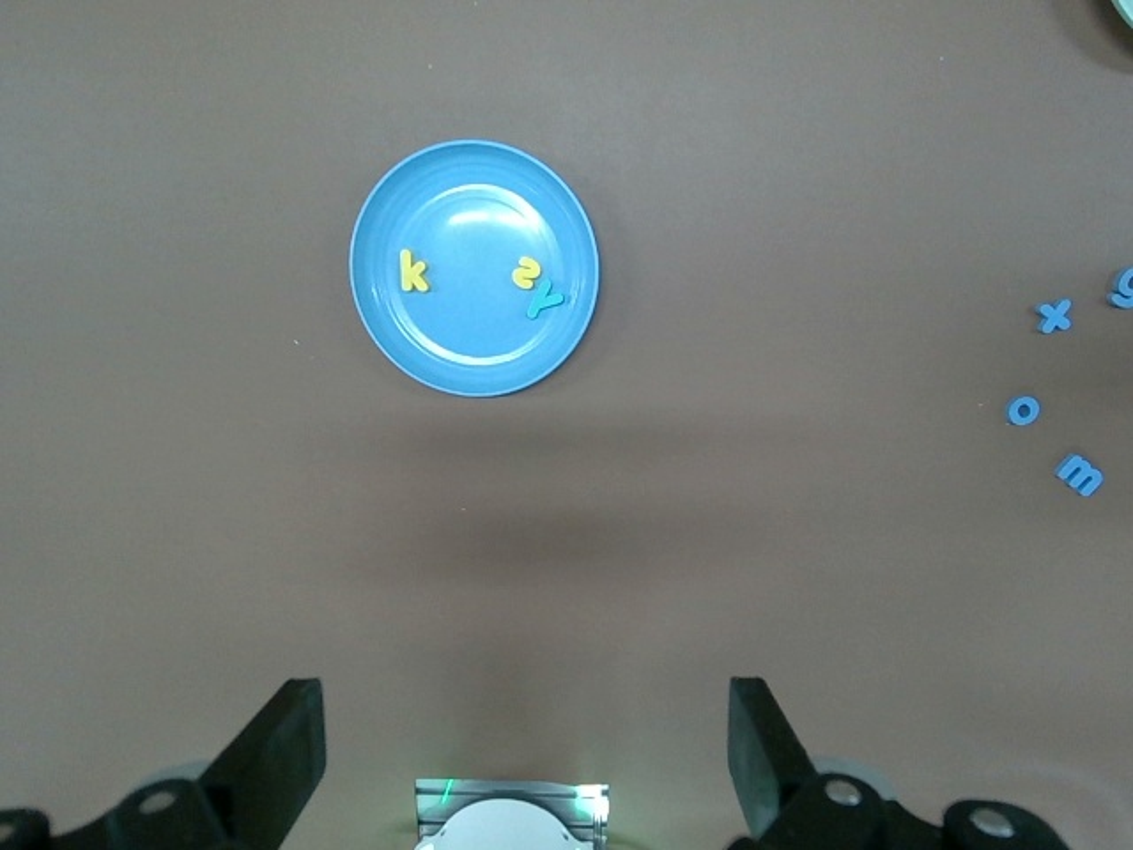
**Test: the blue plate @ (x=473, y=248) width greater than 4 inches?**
Yep.

